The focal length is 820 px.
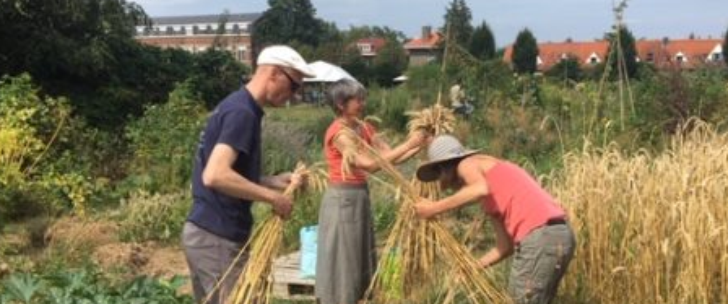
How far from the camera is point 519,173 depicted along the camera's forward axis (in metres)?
3.23

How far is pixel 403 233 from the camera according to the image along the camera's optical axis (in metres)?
3.24

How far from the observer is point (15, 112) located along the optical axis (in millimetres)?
8246

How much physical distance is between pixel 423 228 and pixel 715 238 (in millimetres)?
1121

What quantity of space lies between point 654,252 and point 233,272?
5.59 feet

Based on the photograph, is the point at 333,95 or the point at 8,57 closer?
the point at 333,95

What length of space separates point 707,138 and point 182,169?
5507 millimetres

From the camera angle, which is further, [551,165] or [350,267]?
[551,165]

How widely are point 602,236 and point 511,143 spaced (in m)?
5.54

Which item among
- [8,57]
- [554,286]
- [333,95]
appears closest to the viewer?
[554,286]

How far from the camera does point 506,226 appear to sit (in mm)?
3277

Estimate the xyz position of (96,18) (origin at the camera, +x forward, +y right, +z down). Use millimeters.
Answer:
(12571, -4034, -2011)

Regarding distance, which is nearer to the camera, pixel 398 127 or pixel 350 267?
pixel 350 267

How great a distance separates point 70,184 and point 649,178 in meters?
5.68

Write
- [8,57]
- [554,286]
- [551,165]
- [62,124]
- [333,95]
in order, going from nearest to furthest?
[554,286] < [333,95] < [551,165] < [62,124] < [8,57]

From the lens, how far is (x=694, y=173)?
372cm

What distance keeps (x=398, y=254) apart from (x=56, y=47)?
9708 mm

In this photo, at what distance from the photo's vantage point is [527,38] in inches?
1842

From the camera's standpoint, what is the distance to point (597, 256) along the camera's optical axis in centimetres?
370

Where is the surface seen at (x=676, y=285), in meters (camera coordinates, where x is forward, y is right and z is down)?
(3.18, 1.23, 0.52)

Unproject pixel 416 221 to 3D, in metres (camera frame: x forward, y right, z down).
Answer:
(3.15, 0.20, 0.27)

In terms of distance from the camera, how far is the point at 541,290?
319 centimetres

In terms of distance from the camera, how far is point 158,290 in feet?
13.1
